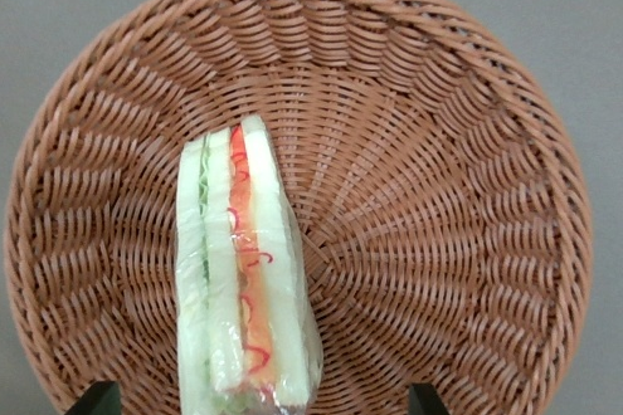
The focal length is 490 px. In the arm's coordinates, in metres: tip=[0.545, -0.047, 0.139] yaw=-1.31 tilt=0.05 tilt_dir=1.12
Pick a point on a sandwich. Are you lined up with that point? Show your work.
Sandwich: pixel (241, 292)
Where the gripper would land: (272, 370)
Error right in the image: about -0.014 m
Error up in the image: about 0.024 m
Image right, in the arm's axes = (cos(yaw), sin(yaw)) = (cos(-1.31), sin(-1.31)) = (0.258, -0.966)
Image up, in the arm's axes = (-sin(yaw), cos(yaw)) = (0.966, 0.258)
Move = error right * image right + error up * image up = -0.014 * (0.258, -0.966) + 0.024 * (0.966, 0.258) = (0.020, 0.020) m
New position = tip + move = (0.545, -0.047) + (0.020, 0.020) = (0.565, -0.027) m
Length of the move = sqrt(0.020^2 + 0.020^2) = 0.028 m
Lined up (within 0.02 m)? 0.028 >= 0.02, so no
